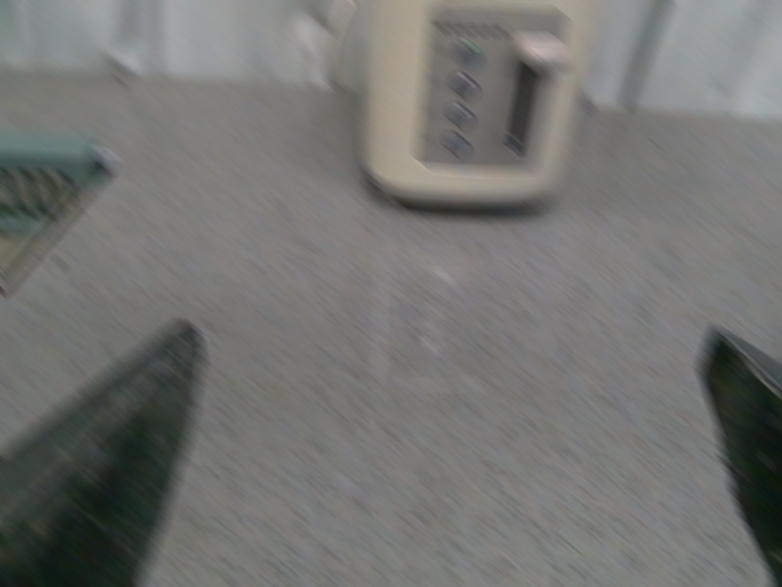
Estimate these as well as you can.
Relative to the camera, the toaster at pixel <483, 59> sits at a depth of 0.385 meters.
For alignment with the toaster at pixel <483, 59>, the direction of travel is right.
